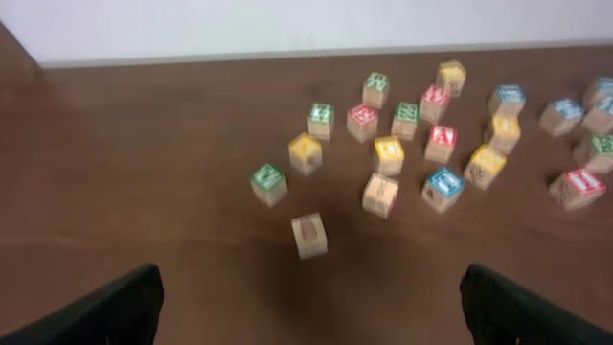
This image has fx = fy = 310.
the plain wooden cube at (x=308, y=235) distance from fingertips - 8.6 in.
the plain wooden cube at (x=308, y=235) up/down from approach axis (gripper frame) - 4.8 in down.
